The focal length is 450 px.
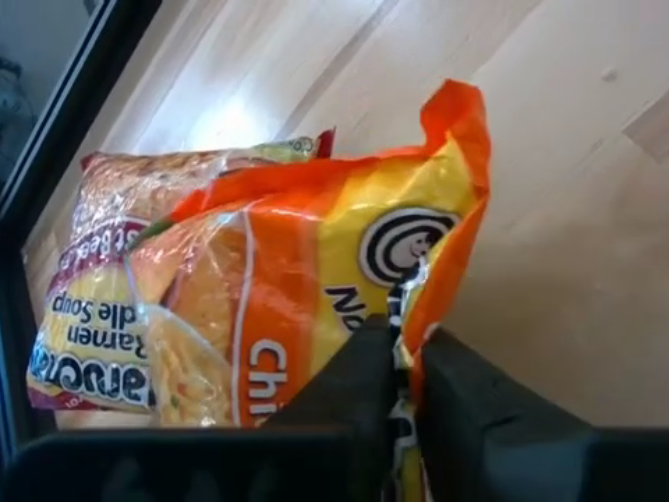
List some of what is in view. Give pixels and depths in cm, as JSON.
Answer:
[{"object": "orange-yellow Maruchan packet", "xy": [324, 265], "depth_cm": 10.5}, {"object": "red-pink packet", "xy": [102, 292], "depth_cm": 16.2}]

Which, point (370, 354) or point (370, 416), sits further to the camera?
point (370, 354)

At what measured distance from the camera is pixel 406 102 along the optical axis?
148mm

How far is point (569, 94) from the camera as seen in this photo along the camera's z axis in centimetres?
11.7

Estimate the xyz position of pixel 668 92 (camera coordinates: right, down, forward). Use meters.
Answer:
(0.080, -0.038, 0.103)

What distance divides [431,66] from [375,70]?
0.022 m

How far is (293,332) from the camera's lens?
0.358 feet

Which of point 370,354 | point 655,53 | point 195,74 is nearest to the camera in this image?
point 370,354

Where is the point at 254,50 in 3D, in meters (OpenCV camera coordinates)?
(-0.035, -0.088, 0.200)

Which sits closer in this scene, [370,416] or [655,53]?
[370,416]

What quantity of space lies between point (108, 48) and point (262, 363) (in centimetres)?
24.4

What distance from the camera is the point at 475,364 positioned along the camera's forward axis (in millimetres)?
76

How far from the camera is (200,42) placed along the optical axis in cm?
22.7

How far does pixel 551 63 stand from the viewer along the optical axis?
121 mm

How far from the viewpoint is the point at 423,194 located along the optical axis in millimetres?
95

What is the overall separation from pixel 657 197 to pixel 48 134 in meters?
0.334

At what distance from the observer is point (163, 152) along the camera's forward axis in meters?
0.236

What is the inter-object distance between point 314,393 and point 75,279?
139 millimetres
